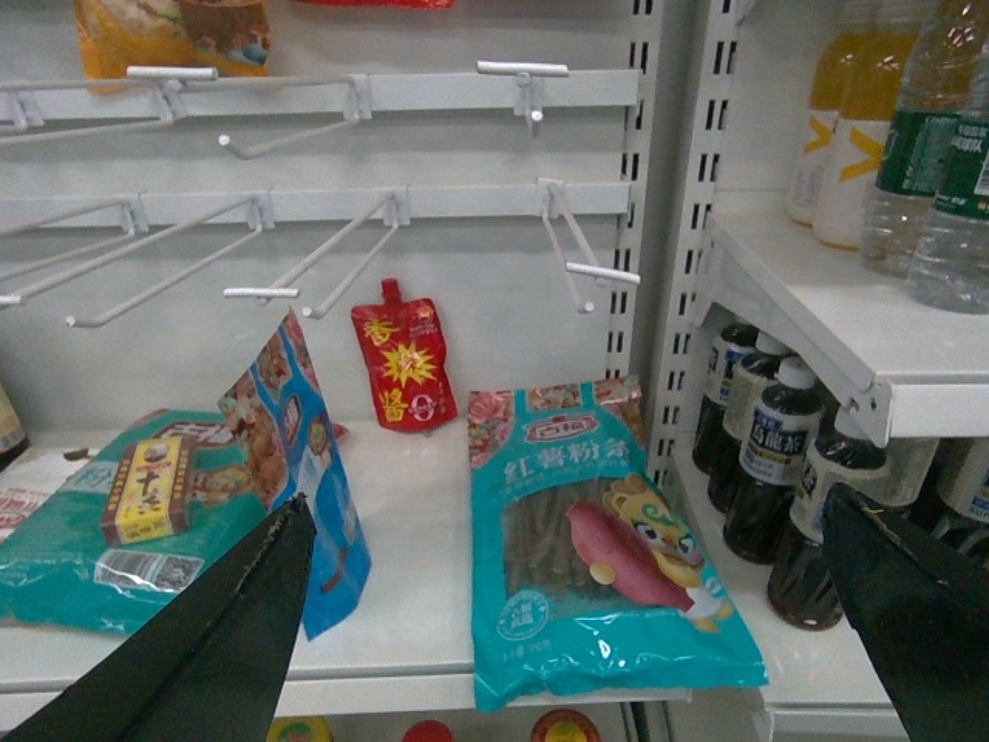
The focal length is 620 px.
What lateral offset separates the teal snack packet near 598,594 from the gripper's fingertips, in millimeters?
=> Right by 60 millimeters
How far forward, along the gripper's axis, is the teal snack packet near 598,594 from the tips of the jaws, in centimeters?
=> 23.9 centimeters
